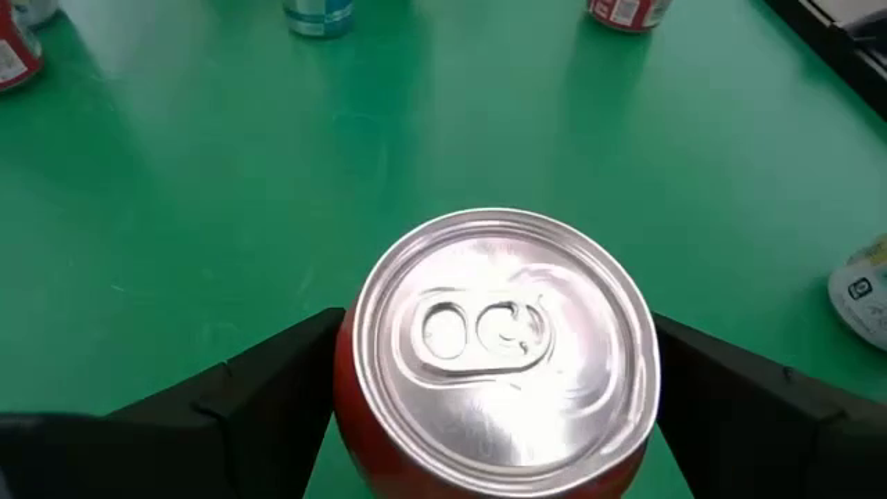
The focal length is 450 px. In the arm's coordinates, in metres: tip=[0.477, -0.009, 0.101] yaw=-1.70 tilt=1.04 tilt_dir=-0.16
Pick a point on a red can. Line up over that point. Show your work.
Red can: at (496, 352)
Where the gripper would land: (494, 329)
Error right in the image ≈ -0.004 m
Error up in the image ≈ -0.019 m
Image right, in the arm's axes = (cos(yaw), sin(yaw)) = (cos(-1.70), sin(-1.70)) = (-0.129, -0.992)
Image up, in the arm's axes = (-sin(yaw), cos(yaw)) = (0.992, -0.129)
Move = error right × image right + error up × image up = -0.004 × (-0.129, -0.992) + (-0.019) × (0.992, -0.129) = (-0.018, 0.006) m
Goal = tip + move = (0.477, -0.009) + (-0.018, 0.006) = (0.459, -0.003) m
Distance to move = √((-0.018)² + 0.006²) = 0.019 m
Already lined up (within 0.02 m)? 0.019 < 0.02, so yes
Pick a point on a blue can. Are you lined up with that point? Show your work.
Blue can: at (319, 25)
Where the gripper would land: (494, 329)
Error right in the image ≈ -0.106 m
Error up in the image ≈ 0.286 m
Image right, in the arm's axes = (cos(yaw), sin(yaw)) = (cos(-1.70), sin(-1.70)) = (-0.129, -0.992)
Image up, in the arm's axes = (-sin(yaw), cos(yaw)) = (0.992, -0.129)
Move = error right × image right + error up × image up = -0.106 × (-0.129, -0.992) + 0.286 × (0.992, -0.129) = (0.297, 0.068) m
Goal = tip + move = (0.477, -0.009) + (0.297, 0.068) = (0.774, 0.059) m
Distance to move = √(0.297² + 0.068²) = 0.305 m
Lined up (within 0.02 m)? 0.305 ≥ 0.02, so no
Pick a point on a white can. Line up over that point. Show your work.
White can: at (857, 282)
Where the gripper would land: (494, 329)
Error right in the image ≈ 0.191 m
Error up in the image ≈ 0.070 m
Image right, in the arm's axes = (cos(yaw), sin(yaw)) = (cos(-1.70), sin(-1.70)) = (-0.129, -0.992)
Image up, in the arm's axes = (-sin(yaw), cos(yaw)) = (0.992, -0.129)
Move = error right × image right + error up × image up = 0.191 × (-0.129, -0.992) + 0.070 × (0.992, -0.129) = (0.045, -0.199) m
Goal = tip + move = (0.477, -0.009) + (0.045, -0.199) = (0.522, -0.208) m
Distance to move = √(0.045² + (-0.199)²) = 0.204 m
Already lined up (within 0.02 m)? 0.204 ≥ 0.02, so no
